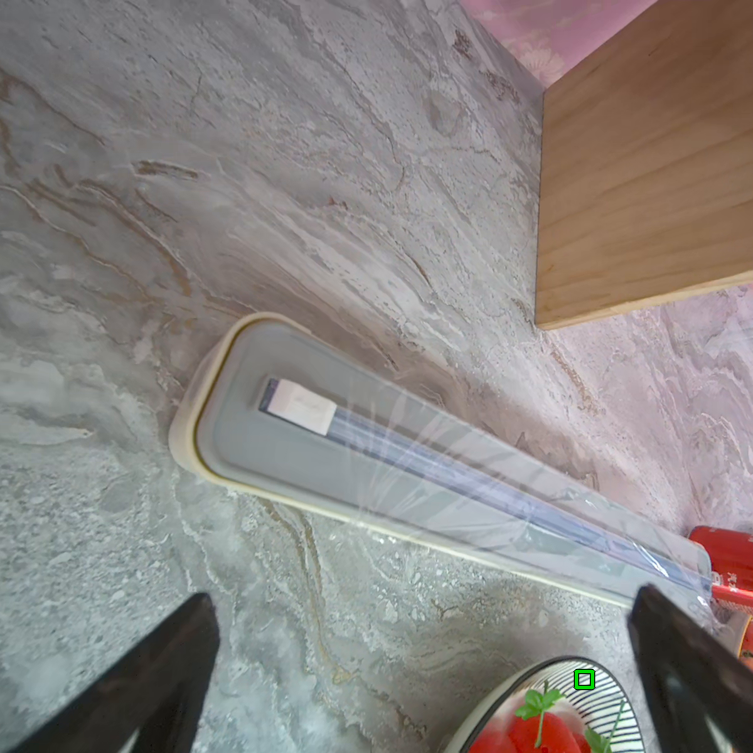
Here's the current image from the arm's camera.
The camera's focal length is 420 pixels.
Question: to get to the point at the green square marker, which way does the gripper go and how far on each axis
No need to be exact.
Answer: Right: 10 centimetres, down: 18 centimetres and forward: 9 centimetres.

